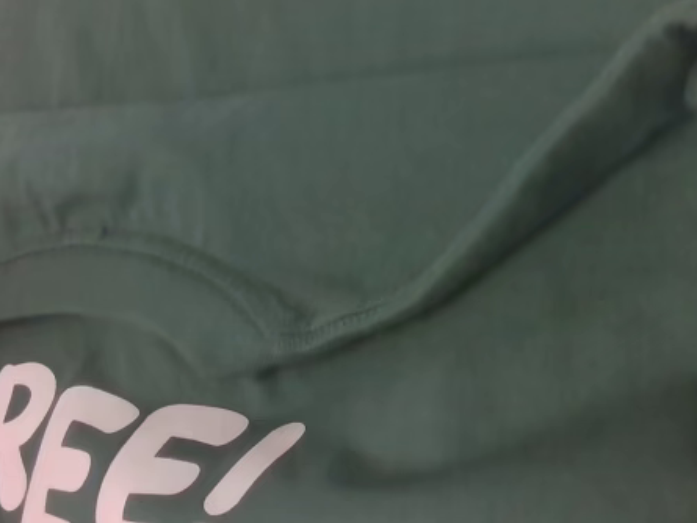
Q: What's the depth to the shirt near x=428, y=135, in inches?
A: 10 inches
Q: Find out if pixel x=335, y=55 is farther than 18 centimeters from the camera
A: Yes
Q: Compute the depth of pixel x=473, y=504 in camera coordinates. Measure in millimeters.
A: 229 millimeters
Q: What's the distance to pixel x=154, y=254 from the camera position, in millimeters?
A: 314 millimeters
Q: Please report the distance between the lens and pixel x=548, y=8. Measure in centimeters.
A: 26 centimeters
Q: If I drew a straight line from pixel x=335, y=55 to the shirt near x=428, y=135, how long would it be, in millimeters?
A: 47 millimeters
